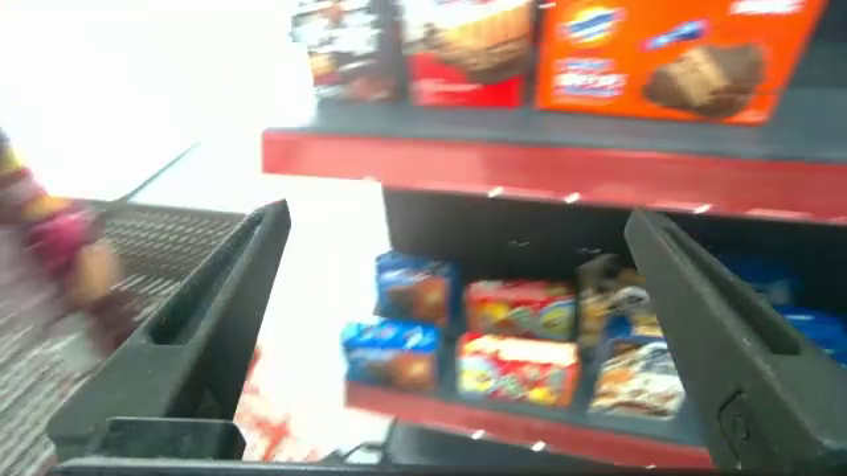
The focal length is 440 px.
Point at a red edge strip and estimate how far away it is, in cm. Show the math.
Position in the image: (698, 184)
Opposite edges: (553, 200), (557, 147)
Size in pixels = sqrt((557 - 553)**2 + (200 - 147)**2) = 53 px
True size ~ 4.1 cm
Distance from the camera = focal length * true size / size in pixels = 440 * 4.1 / 53 = 34.0 cm
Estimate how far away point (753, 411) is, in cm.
7.6
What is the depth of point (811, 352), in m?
0.078
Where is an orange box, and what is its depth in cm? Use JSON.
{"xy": [678, 60], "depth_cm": 33.4}
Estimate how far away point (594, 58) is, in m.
0.347
